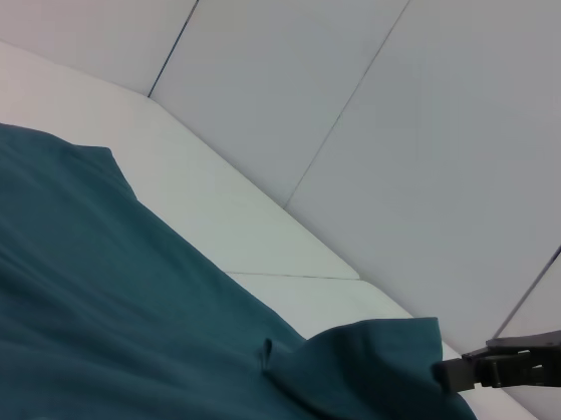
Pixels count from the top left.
Checking: how far is the surface at (138,277) from my camera right now? 20 in
closer to camera: the surface at (505,24) or the surface at (160,52)? the surface at (505,24)
Could you work out the distance between the surface at (113,73) and the surface at (505,24)? 26 in
Which is more close to camera, the surface at (113,73) or the surface at (511,116)? the surface at (511,116)
Can you tell if the surface at (349,50) is more than 88 in away from the camera? True or false? false
Can you tell how far the surface at (231,16) is from the camera? 44 in
dist the surface at (511,116) to the surface at (349,50)? 11 in
